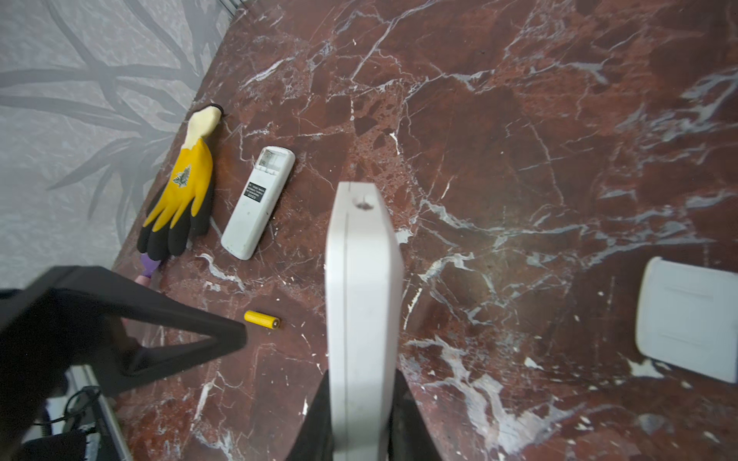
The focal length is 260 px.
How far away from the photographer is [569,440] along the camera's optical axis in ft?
0.462

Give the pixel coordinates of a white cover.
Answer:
(687,320)

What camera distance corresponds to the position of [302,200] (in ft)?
0.975

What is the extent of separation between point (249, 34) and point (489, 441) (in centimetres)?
65.1

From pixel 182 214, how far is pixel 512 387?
42.0cm

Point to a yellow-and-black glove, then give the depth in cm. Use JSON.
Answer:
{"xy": [186, 186], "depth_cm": 39.0}

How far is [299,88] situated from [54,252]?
1.815 feet

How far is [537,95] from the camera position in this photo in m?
0.201

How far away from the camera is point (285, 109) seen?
0.367 m

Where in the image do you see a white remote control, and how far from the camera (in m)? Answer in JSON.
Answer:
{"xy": [359, 279], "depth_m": 0.050}

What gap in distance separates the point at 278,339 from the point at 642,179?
300mm

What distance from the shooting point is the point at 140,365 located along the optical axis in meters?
0.140

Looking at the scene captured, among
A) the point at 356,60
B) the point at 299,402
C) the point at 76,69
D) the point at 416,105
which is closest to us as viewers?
the point at 299,402

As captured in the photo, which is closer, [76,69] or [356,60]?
[356,60]

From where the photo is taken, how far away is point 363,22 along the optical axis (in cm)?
33.6

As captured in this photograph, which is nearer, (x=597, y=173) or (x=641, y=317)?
(x=641, y=317)

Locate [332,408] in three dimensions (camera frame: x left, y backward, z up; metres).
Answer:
(0.006, -0.062, -0.039)

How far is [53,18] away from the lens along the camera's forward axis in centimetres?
43.2

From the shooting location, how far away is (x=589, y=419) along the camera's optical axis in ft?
0.457

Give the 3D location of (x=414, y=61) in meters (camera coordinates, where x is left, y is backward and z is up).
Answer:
(-0.058, -0.273, 0.169)
